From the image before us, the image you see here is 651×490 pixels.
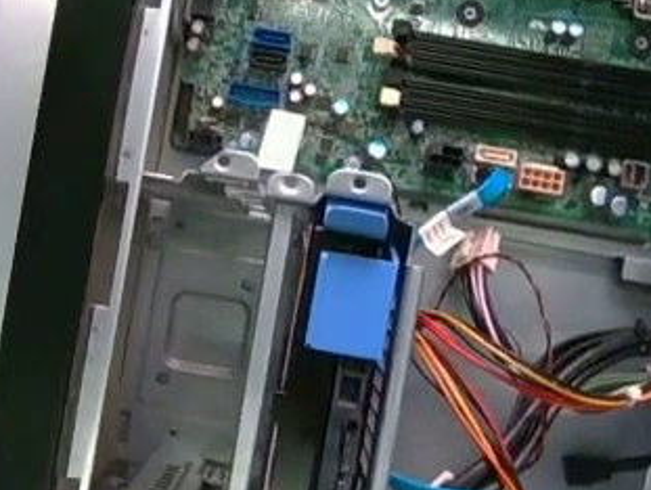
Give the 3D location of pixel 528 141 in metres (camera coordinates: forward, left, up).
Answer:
(0.362, -0.087, 0.045)

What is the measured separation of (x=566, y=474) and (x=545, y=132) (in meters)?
0.154

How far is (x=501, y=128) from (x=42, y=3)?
0.215 m

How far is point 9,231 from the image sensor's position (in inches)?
14.78

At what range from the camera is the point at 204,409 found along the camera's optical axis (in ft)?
1.223

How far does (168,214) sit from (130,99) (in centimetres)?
16.6

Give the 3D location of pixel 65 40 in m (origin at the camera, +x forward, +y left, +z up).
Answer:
(0.202, 0.064, 0.051)

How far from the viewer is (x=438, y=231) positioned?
315mm

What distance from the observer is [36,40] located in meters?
0.375

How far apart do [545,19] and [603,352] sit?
0.146m

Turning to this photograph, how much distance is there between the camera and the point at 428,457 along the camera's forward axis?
37.5 cm

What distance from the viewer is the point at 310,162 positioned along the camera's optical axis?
362mm

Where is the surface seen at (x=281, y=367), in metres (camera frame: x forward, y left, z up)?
(0.226, 0.012, -0.034)

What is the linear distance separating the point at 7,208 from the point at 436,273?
19.8 centimetres

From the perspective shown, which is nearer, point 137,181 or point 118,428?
point 137,181

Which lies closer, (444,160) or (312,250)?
(312,250)

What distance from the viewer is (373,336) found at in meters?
0.221

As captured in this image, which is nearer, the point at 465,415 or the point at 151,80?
the point at 151,80

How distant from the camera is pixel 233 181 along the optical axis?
22.5cm

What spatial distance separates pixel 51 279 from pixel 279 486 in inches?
3.25

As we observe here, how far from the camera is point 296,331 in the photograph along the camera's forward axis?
224mm

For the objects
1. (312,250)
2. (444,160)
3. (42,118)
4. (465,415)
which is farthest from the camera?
(444,160)

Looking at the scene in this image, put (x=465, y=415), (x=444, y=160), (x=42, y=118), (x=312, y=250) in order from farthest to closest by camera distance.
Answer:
(x=444, y=160) → (x=465, y=415) → (x=312, y=250) → (x=42, y=118)
